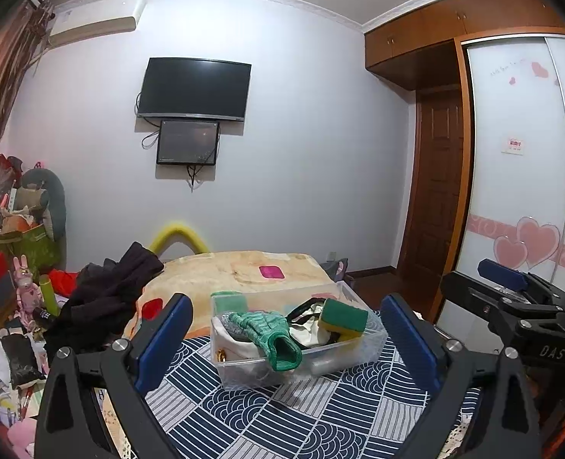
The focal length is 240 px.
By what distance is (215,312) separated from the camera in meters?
0.364

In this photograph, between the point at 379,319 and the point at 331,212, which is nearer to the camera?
the point at 379,319

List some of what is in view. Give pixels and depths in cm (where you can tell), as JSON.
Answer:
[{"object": "clear bin", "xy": [368, 340]}, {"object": "bed", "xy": [245, 270], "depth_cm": 87.4}, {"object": "green-and-yellow sponge", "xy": [345, 316], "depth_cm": 29.5}, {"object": "blue patterned cloth", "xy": [272, 423], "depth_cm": 22.8}, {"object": "green knit sock", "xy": [276, 335], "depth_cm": 24.6}]

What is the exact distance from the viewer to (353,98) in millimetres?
1732

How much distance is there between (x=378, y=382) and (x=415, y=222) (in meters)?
2.146

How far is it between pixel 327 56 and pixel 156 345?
2.145m

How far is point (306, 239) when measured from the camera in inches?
74.63

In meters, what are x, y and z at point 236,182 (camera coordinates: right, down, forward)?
(-0.318, -0.326, 1.580)

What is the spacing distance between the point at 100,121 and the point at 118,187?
49.1 cm

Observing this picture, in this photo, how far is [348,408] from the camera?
248 mm

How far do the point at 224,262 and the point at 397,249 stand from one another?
202.0 cm

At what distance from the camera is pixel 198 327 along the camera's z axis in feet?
1.821

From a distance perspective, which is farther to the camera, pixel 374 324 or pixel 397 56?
pixel 397 56

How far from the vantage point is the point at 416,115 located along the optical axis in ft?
6.311

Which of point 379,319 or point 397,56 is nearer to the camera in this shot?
point 379,319

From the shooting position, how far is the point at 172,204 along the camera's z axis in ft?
4.765

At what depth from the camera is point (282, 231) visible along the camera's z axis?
5.908 feet

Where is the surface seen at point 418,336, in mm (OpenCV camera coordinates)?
(56, 44, 78)
